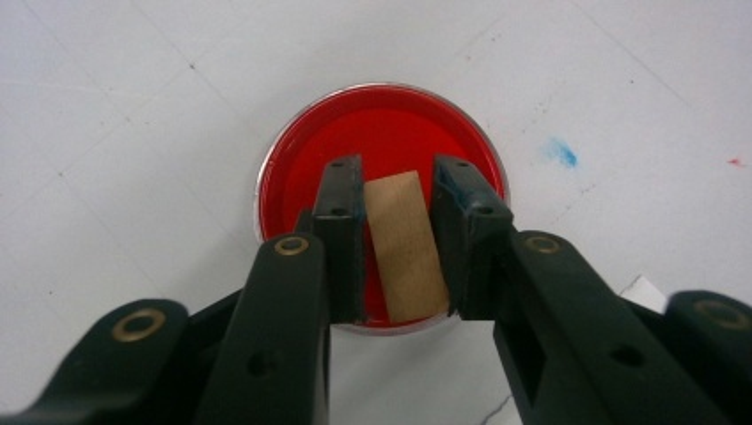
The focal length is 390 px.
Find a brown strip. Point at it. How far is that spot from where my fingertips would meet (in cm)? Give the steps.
Where the fingertips would meet: pixel (393, 196), depth ≈ 10.8 cm
Brown strip: pixel (405, 248), depth ≈ 10.2 cm
Forward = object depth - fingertip depth = 10.2 - 10.8 = -0.6 cm
Right of the fingertips ≈ 0.3 cm
Down from the fingertips ≈ 1.4 cm
Straight-line distance = √(forward² + right² + down²) = √((-0.6)² + 0.3² + 1.4²) = 1.6 cm
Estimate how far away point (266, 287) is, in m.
0.065
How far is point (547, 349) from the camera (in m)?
0.059
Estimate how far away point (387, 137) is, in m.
0.124
